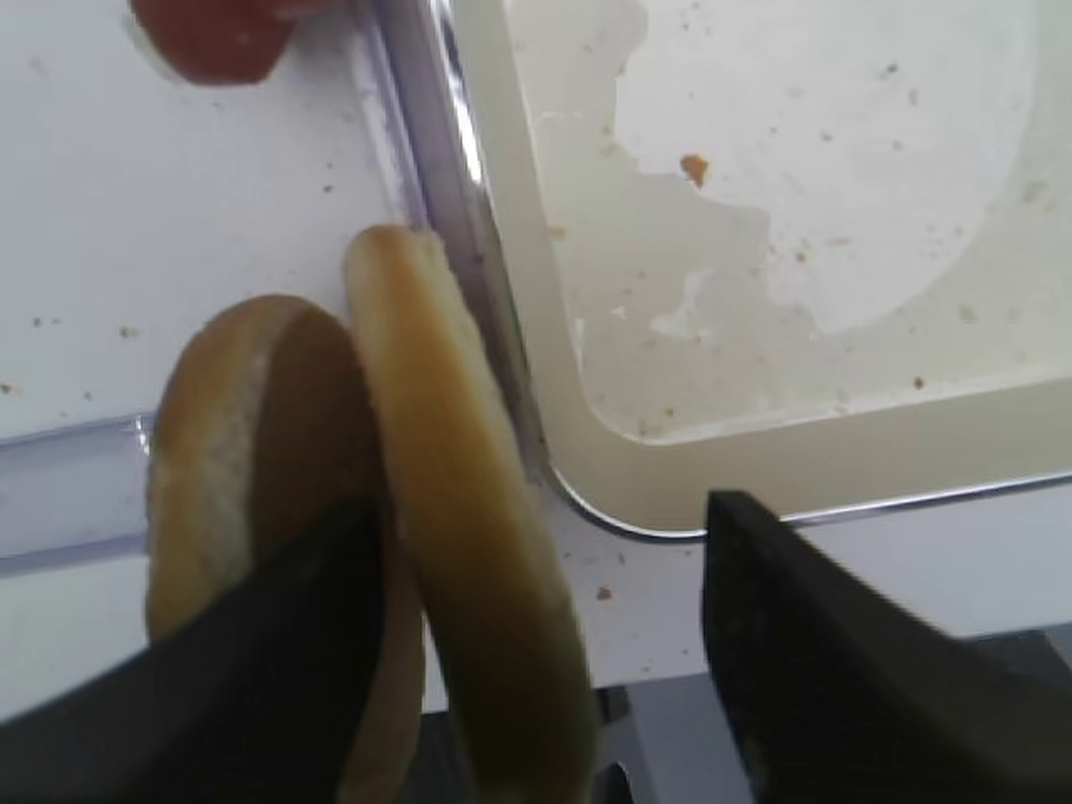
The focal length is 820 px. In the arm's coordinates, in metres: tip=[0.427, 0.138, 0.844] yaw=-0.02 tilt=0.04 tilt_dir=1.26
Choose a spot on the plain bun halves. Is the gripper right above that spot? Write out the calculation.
Plain bun halves: pixel (454, 521)
Where the gripper would land: (544, 552)
Error right in the picture ≈ -0.010 m
Error up in the picture ≈ 0.020 m
Picture right, in the arm's axes = (cos(yaw), sin(yaw)) = (cos(-0.02), sin(-0.02)) = (1.000, -0.020)
Picture up, in the arm's axes = (-sin(yaw), cos(yaw)) = (0.020, 1.000)
Move = error right · picture right + error up · picture up = -0.010 · (1.000, -0.020) + 0.020 · (0.020, 1.000) = (-0.010, 0.020) m
Goal = tip + move = (0.427, 0.138) + (-0.010, 0.020) = (0.417, 0.158) m
Length of the move = √((-0.010)² + 0.020²) = 0.022 m
Lined up (within 0.02 m)? 0.022 ≥ 0.02, so no
